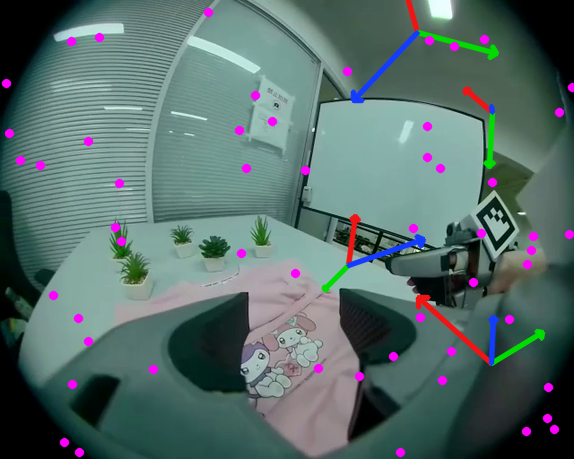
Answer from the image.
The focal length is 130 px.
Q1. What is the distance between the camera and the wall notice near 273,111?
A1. It's about 775 mm away.

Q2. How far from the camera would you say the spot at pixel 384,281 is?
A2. It's about 384 mm away.

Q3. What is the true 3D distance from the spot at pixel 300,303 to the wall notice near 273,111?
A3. Roughly 1108 mm.

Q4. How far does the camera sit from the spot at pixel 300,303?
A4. Around 259 mm.

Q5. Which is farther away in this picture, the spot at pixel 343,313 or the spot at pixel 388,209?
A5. The spot at pixel 388,209 is farther.

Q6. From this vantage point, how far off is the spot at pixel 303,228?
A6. The depth is 1648 mm.

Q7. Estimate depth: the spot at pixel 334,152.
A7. About 880 mm from the camera.

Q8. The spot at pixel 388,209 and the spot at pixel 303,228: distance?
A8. My estimate is 1031 mm.

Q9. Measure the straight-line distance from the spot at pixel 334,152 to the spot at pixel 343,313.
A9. 1033 mm

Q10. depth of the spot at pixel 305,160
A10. 1173 mm.

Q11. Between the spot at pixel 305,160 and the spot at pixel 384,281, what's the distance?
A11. That's roughly 1136 mm.

